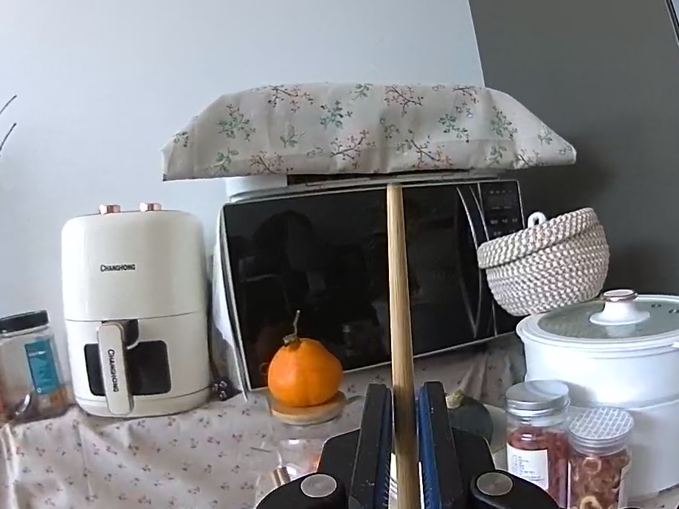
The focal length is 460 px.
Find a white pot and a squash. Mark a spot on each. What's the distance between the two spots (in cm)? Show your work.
White pot: pixel (639, 352), depth ≈ 35.6 cm
Squash: pixel (302, 372), depth ≈ 44.5 cm
Difference in the image plane ≈ 30.8 cm
Depth difference = 44.5 - 35.6 = 8.9 cm
Straight-line distance = √(difference in the image plane² + depth difference²) = √(30.8² + 8.9²) = 32.1 cm
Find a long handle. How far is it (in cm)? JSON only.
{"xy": [397, 256], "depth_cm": 14.1}
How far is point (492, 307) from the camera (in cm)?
68.0
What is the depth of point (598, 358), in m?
0.375
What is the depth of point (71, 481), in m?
0.451
